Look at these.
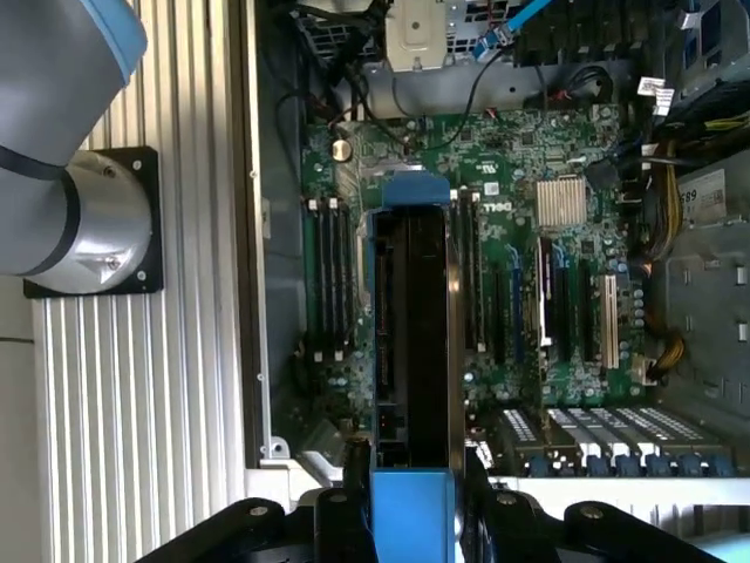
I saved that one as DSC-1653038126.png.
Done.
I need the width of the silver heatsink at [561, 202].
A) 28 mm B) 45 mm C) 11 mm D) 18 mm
B) 45 mm
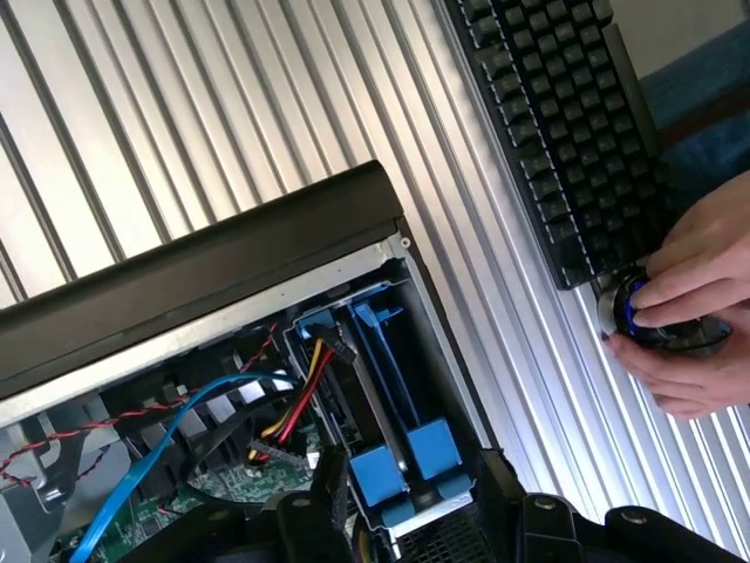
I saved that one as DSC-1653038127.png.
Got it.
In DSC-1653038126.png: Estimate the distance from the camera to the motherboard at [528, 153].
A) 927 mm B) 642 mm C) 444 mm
C) 444 mm
